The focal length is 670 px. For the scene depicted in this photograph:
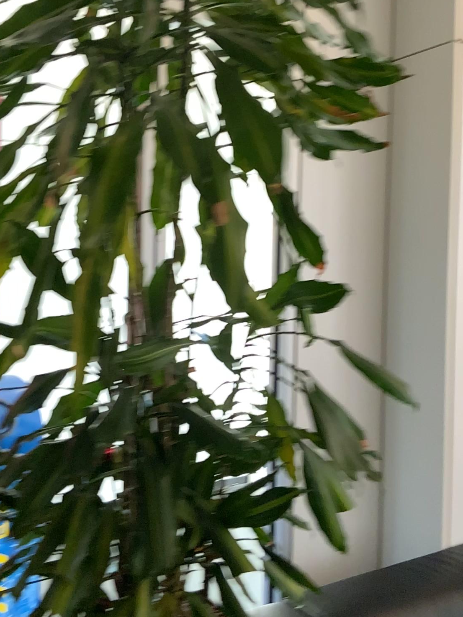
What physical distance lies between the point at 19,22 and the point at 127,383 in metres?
0.60

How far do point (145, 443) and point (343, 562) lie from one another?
1202 mm

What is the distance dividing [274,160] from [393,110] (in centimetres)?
142

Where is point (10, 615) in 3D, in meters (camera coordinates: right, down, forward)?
(-0.68, 0.95, 2.10)

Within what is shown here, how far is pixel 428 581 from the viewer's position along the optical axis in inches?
68.1

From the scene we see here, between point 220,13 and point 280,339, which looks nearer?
point 220,13

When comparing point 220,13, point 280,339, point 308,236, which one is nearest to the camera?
point 220,13

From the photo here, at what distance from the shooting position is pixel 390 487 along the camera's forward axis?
6.97ft

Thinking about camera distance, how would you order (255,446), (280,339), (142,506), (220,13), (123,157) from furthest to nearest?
(280,339)
(255,446)
(142,506)
(220,13)
(123,157)

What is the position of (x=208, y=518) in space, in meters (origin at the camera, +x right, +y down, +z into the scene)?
(-0.04, 0.34, 1.09)

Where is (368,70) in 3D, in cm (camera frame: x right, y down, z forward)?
(22, -39, 108)

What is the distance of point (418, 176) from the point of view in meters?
2.06

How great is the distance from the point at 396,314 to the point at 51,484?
4.72 feet

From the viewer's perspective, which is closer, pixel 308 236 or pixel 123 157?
pixel 123 157

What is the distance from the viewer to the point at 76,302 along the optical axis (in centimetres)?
90

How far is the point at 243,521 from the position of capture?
42.4 inches

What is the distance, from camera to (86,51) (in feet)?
3.23

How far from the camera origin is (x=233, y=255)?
31.0 inches

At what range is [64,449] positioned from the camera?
0.95 metres

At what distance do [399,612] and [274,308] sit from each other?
1.02 meters

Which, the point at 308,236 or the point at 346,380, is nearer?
the point at 308,236

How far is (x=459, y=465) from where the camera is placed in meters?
2.03

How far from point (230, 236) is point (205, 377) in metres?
0.55
